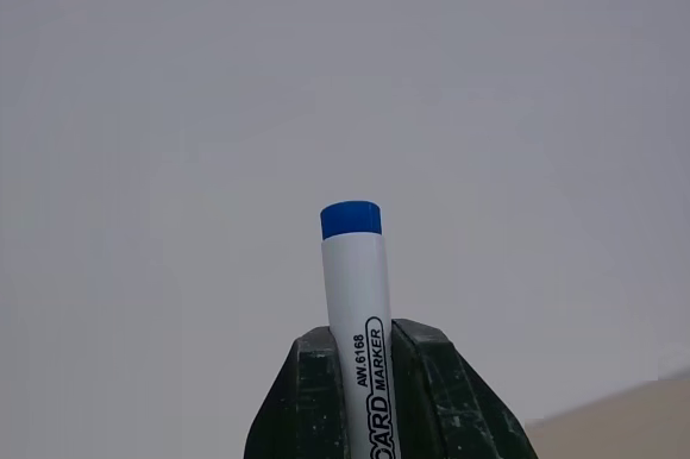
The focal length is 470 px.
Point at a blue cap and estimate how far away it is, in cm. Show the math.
Position in the image: (351, 217)
Opposite edges: (322, 221), (380, 215)
Apparent span = sqrt((380 - 322)^2 + (221 - 215)^2) = 58 px
Real span: about 1.2 cm
Distance = focal length * real span / apparent span = 470 * 1.2 / 58 = 9.7 cm
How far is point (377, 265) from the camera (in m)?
0.097
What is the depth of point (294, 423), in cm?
6.5
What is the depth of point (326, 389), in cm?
7.2
